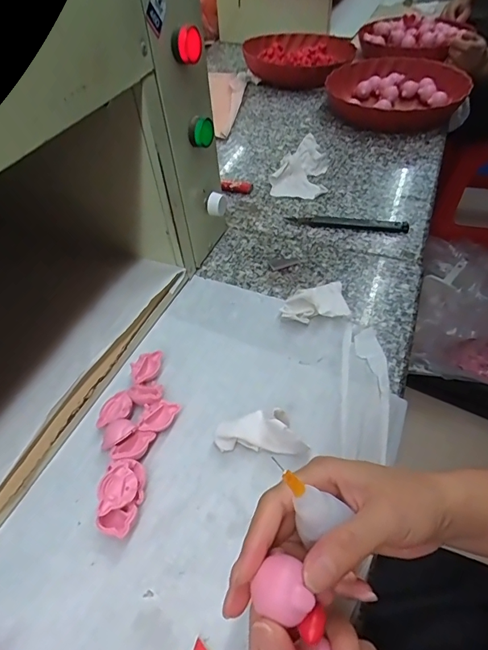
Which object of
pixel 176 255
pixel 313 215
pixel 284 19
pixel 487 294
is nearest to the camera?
pixel 176 255

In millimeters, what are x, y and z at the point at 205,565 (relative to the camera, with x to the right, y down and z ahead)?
(-26, 166, 284)

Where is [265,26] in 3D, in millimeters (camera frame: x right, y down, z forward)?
(56, -785, 1086)

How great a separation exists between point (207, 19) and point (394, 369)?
1195mm

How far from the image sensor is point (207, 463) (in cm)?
33.5

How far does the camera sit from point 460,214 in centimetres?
214.3

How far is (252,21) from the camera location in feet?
3.583

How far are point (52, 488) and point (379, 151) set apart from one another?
0.660 m

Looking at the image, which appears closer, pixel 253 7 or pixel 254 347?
pixel 254 347

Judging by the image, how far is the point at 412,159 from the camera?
26.06 inches

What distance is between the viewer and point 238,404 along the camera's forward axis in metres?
0.371

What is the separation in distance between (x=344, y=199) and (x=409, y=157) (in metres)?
0.166

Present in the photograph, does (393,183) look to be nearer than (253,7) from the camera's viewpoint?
Yes

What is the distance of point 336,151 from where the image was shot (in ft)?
2.268

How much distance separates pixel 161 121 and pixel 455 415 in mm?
1191

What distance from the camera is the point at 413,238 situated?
0.526 m

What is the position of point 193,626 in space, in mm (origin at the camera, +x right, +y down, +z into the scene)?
(-32, 192, 263)

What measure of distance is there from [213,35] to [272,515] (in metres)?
1.327

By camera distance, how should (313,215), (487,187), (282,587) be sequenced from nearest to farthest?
(282,587)
(313,215)
(487,187)

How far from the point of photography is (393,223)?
542mm

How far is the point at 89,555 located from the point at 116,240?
13.09 inches

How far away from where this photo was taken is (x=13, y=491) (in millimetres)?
316

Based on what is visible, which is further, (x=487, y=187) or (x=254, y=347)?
(x=487, y=187)
